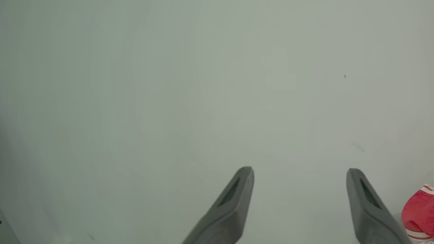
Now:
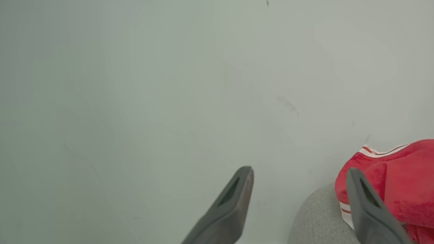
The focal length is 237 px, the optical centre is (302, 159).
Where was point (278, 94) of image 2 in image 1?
[353, 141]
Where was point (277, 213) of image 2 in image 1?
[349, 236]
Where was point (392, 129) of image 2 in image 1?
out of view
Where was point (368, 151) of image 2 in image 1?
[429, 189]
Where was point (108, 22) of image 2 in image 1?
[238, 98]
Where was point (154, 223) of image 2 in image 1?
[253, 238]
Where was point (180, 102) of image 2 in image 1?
[280, 148]
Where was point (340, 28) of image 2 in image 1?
[403, 90]
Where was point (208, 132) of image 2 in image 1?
[298, 170]
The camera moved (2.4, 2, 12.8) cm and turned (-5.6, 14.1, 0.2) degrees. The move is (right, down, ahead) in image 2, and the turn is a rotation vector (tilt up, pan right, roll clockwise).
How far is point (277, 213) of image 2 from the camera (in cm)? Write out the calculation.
Match in image 1: (349, 236)
Lens distortion: small
Corrected for the turn = (349, 236) rotated by (5.6, -14.1, -0.2) degrees = (290, 210)
Parallax in x = 290 − 277 = 13 px
Pixels from centre = 290 − 302 = -12 px
Depth = (focal length × move right − pixels from centre × move ahead) / parallax = (237 × 2.4 − (-12) × 12.8) / 13 = (568.8 − (-153.6)) / 13 = 722.4 / 13 = 55.6 cm
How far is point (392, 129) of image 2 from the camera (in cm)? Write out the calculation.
Match in image 1: out of view, so can't triangulate
Depth ≈ 48.5 cm
